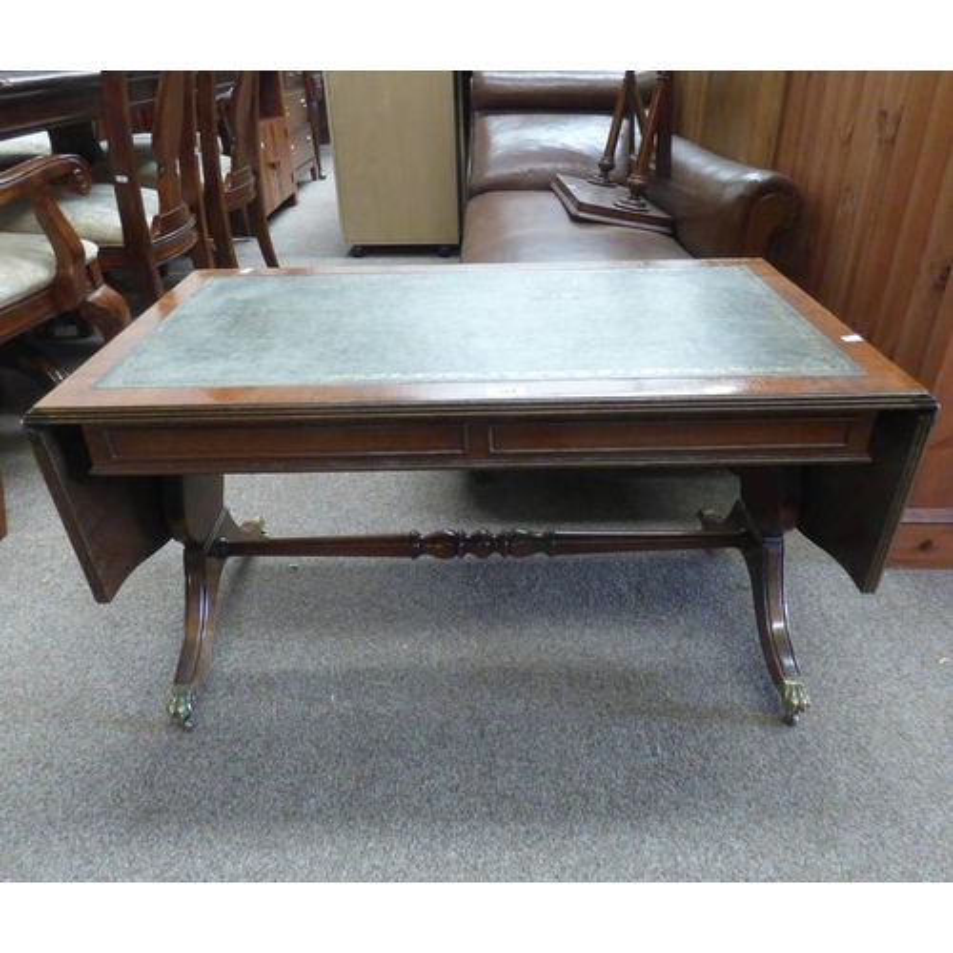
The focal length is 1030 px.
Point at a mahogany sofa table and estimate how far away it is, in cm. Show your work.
Pixel: (483, 414)
Edges: (25, 422), (932, 406)
Size in the image = sqrt((932 - 25)**2 + (422 - 406)**2) = 907 px
True size ~ 108.6 cm
Distance = focal length * true size / size in the image = 1030 * 108.6 / 907 = 123.3 cm
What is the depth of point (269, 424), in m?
1.17
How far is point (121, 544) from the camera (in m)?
1.32
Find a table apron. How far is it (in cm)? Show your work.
Pixel: (479, 441)
Edges: (90, 446), (868, 435)
Size in the image = sqrt((868 - 90)**2 + (446 - 435)**2) = 778 px
True size ~ 90.2 cm
Distance = focal length * true size / size in the image = 1030 * 90.2 / 778 = 119.4 cm
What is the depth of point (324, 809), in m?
1.30
